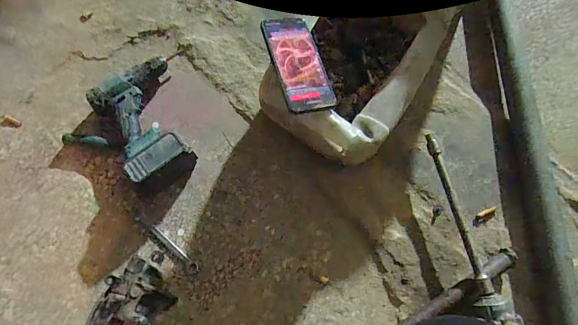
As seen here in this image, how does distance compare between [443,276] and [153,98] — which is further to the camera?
[153,98]

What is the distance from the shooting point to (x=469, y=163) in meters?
0.67

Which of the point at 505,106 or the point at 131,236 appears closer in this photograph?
the point at 131,236

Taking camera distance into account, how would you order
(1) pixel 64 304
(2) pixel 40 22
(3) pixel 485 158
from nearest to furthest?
(1) pixel 64 304, (3) pixel 485 158, (2) pixel 40 22

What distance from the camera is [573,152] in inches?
27.20

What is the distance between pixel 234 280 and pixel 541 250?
0.51 m

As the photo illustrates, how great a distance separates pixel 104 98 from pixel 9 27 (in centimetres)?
34.9

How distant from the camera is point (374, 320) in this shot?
0.58 m

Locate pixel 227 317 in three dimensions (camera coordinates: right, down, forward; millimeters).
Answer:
(-102, 258, 594)

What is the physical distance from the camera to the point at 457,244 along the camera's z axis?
0.62 meters

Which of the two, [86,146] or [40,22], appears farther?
[40,22]

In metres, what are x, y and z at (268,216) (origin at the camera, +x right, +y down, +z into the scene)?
(-0.037, 0.096, 0.639)

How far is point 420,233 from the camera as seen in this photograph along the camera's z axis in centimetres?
63.4

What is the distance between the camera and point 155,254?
617 millimetres

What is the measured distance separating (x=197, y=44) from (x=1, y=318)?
23.52 inches

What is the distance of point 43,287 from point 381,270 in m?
0.58

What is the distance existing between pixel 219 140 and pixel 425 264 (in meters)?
0.43

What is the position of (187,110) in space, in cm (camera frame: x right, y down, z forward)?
(-20.1, -10.2, 70.4)

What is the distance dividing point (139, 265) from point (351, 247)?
35.4 cm

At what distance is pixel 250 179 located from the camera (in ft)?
2.16

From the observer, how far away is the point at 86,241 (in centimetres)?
62.9

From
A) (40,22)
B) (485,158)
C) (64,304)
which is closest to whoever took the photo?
(64,304)

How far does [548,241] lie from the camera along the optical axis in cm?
56.8
